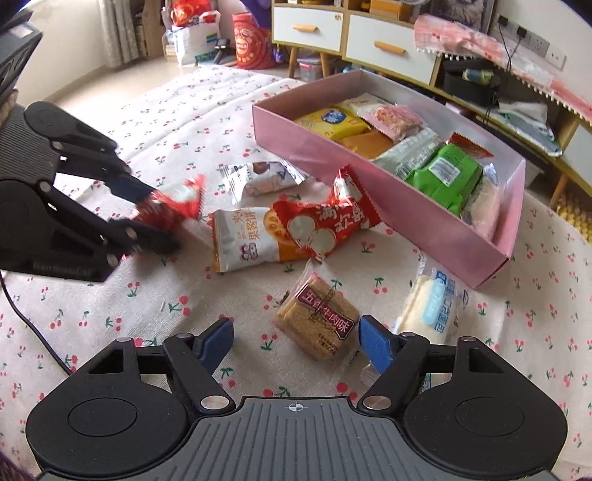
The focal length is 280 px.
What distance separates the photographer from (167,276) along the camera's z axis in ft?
0.58

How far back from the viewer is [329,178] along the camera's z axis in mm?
225

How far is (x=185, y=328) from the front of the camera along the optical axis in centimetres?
15.8

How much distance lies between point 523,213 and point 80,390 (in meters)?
0.38

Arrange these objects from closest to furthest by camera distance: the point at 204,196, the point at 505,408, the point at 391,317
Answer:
the point at 505,408 < the point at 391,317 < the point at 204,196

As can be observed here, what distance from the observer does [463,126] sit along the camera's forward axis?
0.27 m

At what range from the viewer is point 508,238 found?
167 mm

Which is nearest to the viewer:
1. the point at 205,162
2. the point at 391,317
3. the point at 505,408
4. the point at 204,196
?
the point at 505,408

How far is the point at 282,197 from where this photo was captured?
223 millimetres

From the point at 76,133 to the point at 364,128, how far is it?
0.855 feet

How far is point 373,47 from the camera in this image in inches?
31.48

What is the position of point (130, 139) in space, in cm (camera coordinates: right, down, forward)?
(-21.4, -14.9, 28.6)

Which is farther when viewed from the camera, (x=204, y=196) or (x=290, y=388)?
(x=204, y=196)

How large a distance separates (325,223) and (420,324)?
0.09m

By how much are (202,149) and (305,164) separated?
11.5 centimetres

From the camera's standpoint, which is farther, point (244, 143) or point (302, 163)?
point (244, 143)

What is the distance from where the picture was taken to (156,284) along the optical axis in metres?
0.17

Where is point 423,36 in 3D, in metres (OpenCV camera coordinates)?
(0.429, -0.742, 0.644)

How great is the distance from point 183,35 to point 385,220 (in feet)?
5.99

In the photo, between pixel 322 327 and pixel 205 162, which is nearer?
pixel 322 327

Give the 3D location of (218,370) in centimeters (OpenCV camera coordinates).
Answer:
(-4.6, 6.7, 14.7)

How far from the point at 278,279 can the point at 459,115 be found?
11.54 inches

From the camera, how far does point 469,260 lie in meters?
0.17
